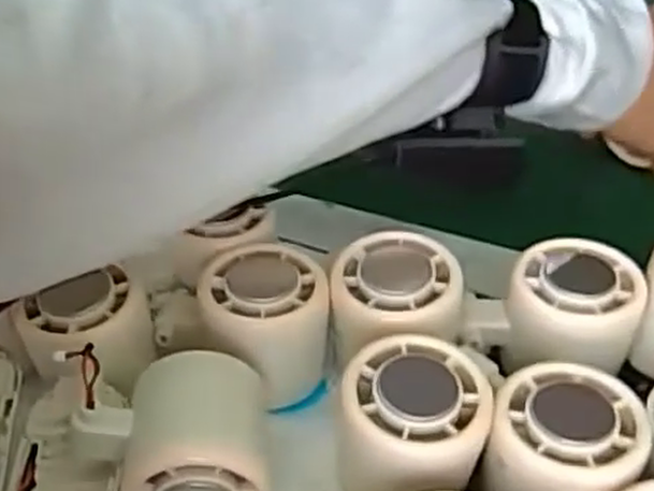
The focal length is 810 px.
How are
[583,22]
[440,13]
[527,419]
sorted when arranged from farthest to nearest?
1. [583,22]
2. [440,13]
3. [527,419]

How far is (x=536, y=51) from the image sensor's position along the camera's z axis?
38.3cm

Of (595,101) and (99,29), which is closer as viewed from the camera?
(99,29)

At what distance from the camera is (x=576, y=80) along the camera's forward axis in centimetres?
38.9

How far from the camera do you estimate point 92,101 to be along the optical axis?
0.272m

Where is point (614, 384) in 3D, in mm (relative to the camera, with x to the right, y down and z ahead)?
(108, 53, 314)

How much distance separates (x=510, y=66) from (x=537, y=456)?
18.4cm

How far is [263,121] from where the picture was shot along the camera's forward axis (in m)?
0.310

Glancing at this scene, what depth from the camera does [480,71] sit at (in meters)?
0.375

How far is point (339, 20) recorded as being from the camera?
0.315 meters

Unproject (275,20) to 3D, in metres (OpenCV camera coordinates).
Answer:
(-0.020, -0.081, 0.305)

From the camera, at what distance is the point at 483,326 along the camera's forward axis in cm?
37.0

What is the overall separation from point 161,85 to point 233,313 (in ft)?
0.318

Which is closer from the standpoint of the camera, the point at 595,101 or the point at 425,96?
the point at 425,96

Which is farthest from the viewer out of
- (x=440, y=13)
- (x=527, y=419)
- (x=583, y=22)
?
(x=583, y=22)

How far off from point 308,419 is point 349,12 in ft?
0.560

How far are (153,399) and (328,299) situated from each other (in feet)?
0.281

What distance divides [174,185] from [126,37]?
0.179 ft

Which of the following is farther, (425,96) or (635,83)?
(635,83)

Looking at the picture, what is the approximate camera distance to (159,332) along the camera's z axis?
0.356 metres

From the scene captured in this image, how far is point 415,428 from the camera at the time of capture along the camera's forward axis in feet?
0.944

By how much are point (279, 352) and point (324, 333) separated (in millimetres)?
30

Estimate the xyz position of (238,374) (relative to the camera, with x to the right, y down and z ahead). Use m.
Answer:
(-0.035, 0.051, 0.313)
